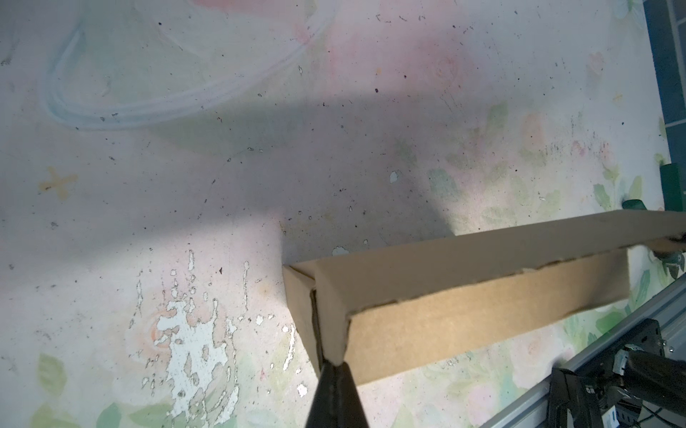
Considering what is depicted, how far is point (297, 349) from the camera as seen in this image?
23.5cm

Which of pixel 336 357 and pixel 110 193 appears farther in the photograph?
pixel 110 193

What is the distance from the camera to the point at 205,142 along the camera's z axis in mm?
213

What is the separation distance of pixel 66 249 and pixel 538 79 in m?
0.549

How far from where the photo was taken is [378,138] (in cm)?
26.0

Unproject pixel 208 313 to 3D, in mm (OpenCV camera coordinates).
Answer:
(-110, 66, 213)

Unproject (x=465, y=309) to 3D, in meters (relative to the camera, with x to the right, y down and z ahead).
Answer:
(0.057, 0.030, 0.103)

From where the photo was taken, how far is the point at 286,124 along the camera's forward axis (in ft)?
0.764

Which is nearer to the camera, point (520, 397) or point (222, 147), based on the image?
point (222, 147)

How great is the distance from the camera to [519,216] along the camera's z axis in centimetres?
31.9

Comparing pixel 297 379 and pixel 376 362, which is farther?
pixel 297 379

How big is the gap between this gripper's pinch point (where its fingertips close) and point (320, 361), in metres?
0.019

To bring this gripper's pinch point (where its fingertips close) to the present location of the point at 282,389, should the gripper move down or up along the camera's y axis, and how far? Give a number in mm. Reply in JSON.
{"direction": "down", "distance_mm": 88}

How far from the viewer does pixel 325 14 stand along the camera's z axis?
0.804 feet

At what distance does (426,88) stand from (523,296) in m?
0.248

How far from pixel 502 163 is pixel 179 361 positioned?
41.1 cm

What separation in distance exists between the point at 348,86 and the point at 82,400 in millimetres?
347

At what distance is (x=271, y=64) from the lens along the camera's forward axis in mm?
229

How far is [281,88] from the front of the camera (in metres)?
0.232

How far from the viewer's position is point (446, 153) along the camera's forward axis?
28.5 cm

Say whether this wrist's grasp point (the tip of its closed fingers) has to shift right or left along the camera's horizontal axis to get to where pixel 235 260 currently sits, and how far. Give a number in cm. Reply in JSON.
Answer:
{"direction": "left", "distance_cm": 8.9}

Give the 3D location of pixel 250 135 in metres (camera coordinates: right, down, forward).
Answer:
(-0.077, -0.085, 0.224)

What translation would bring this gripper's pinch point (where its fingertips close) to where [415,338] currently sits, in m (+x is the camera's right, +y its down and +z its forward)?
(0.034, -0.011, 0.004)

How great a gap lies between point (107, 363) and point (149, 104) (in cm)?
20.1

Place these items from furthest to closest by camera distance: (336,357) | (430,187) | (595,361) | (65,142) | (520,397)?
(595,361)
(520,397)
(430,187)
(65,142)
(336,357)

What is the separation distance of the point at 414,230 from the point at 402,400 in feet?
0.576

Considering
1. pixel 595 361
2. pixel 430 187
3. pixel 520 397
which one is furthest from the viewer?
pixel 595 361
